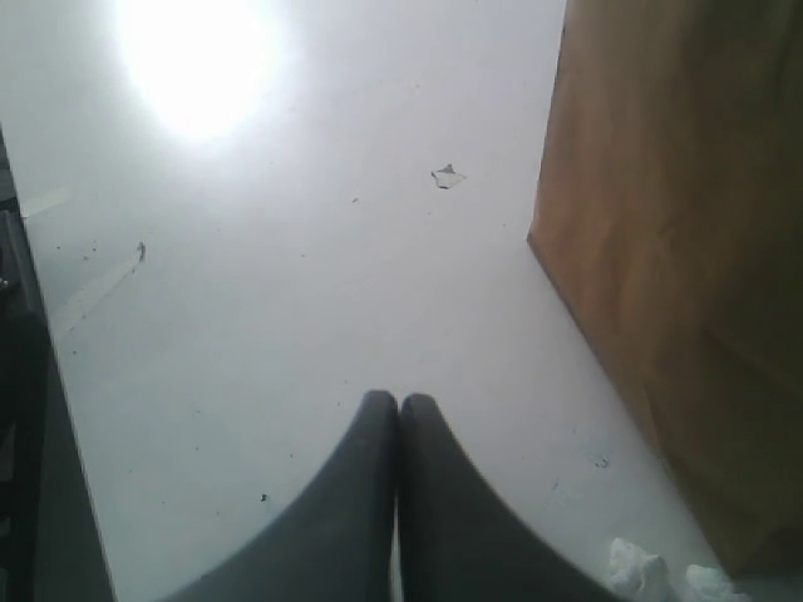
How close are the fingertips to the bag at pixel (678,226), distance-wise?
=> About 14.9cm
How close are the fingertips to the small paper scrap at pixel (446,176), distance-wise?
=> About 34.6cm
